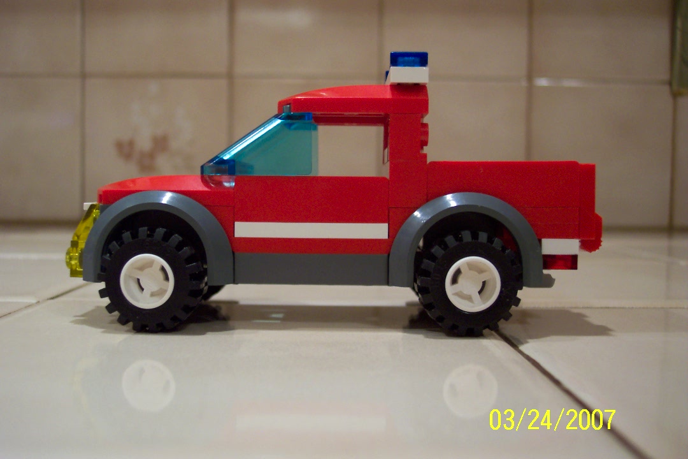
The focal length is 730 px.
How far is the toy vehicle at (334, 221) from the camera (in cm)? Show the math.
Endpoints: (72, 234), (602, 241)
Real span ≈ 12.1 cm
Apparent span = √((602 - 72)² + (241 - 234)²) = 530 px
Depth = focal length · real span / apparent span = 730 · 12.1 / 530 = 16.7 cm
